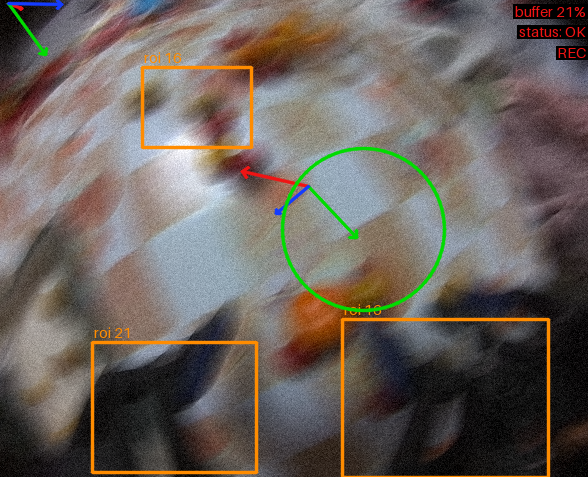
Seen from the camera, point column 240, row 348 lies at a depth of thirteen centimetres.
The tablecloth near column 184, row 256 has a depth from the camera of fourteen centimetres.
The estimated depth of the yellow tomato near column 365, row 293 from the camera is thirteen centimetres.
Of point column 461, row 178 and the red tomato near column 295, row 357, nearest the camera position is the red tomato near column 295, row 357.
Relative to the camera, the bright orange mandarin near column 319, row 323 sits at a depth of twelve centimetres.
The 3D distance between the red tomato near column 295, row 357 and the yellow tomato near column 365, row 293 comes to six centimetres.
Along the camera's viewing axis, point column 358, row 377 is fourteen centimetres out.
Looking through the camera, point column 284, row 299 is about fourteen centimetres away.
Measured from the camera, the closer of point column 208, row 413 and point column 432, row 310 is point column 208, row 413.
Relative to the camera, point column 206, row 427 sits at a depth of twelve centimetres.
